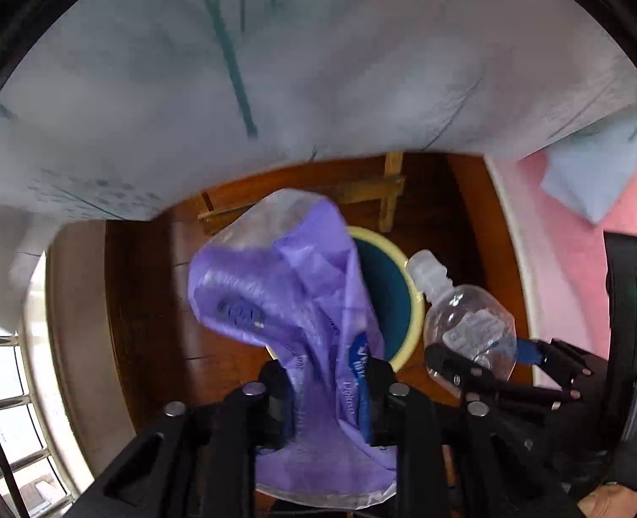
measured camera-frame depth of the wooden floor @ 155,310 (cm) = 57.7
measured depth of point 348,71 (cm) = 8.4
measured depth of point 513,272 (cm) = 38.2
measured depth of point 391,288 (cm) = 42.8
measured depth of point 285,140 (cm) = 12.4
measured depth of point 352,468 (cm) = 7.4
